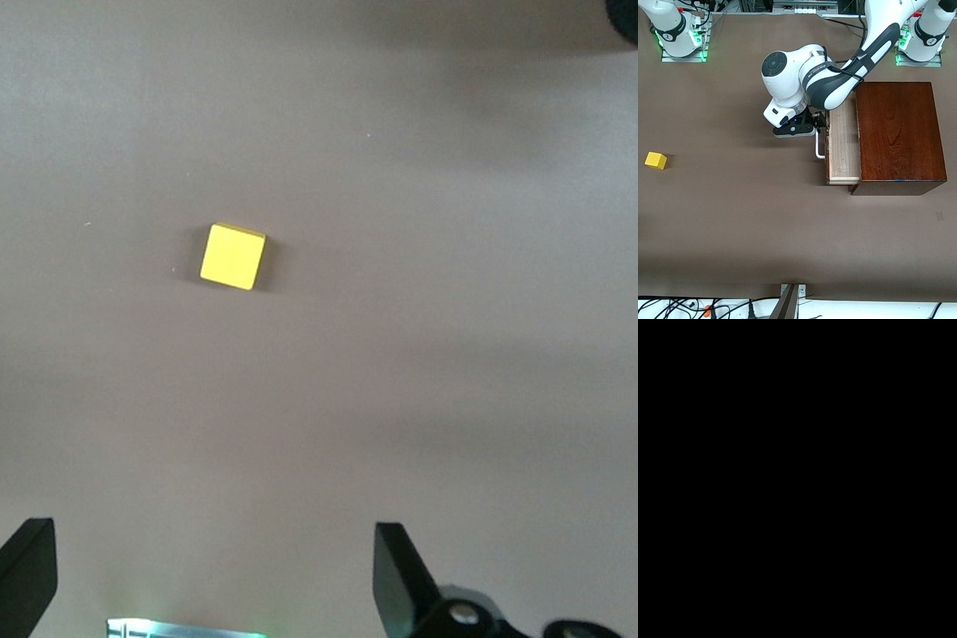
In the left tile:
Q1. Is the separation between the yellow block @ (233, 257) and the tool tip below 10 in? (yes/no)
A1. no

